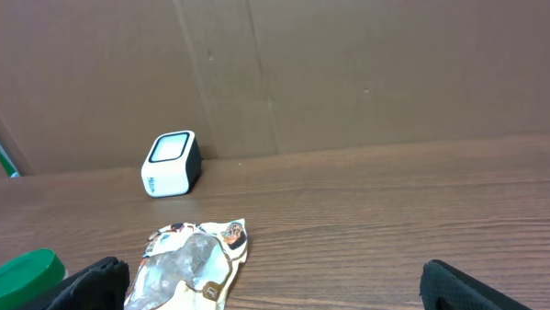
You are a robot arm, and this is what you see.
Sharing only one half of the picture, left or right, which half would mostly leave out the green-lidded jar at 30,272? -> Right
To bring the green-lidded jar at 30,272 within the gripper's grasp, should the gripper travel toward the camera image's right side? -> No
